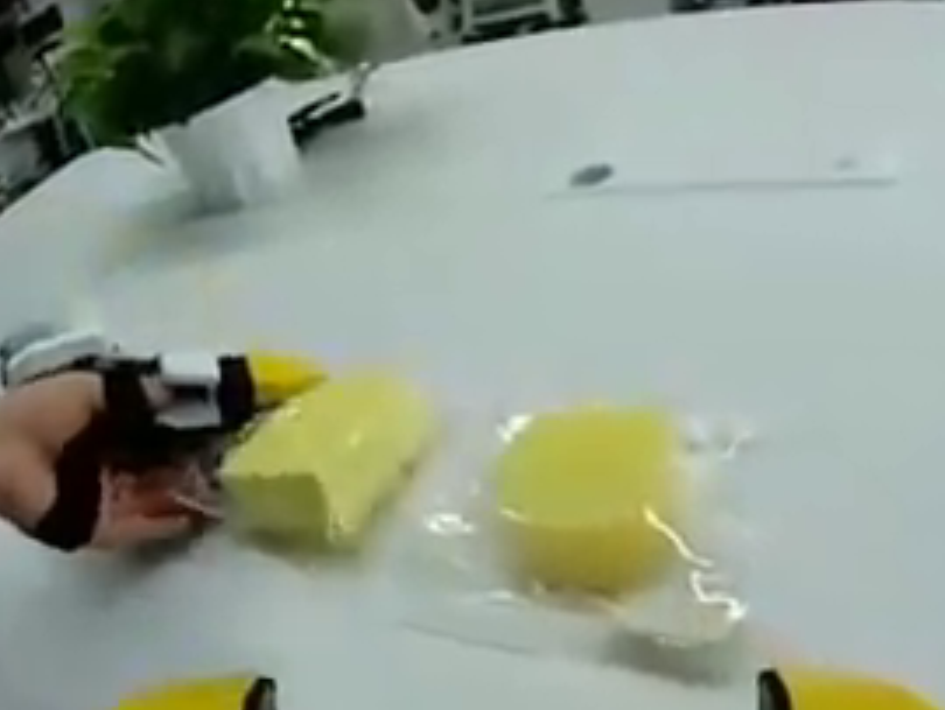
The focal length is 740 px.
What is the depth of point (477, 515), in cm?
34.4
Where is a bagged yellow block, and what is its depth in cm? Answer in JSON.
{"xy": [337, 449], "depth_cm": 34.6}
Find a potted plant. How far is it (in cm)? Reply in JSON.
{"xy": [211, 22], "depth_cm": 69.0}
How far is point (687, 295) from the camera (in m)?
0.438
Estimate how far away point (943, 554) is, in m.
0.251
